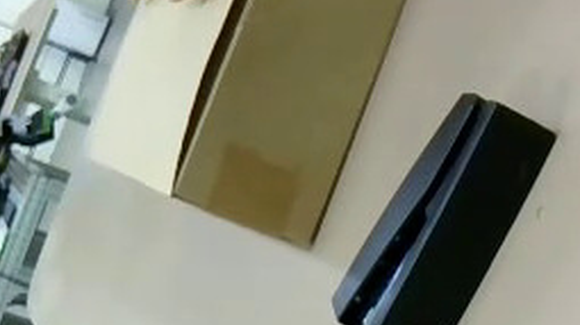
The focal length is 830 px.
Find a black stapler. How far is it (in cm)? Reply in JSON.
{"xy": [424, 262], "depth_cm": 31.9}
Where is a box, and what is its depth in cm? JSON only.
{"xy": [235, 96], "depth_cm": 44.3}
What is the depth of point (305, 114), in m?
0.46
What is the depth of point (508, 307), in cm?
30.2
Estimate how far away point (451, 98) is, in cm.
38.8
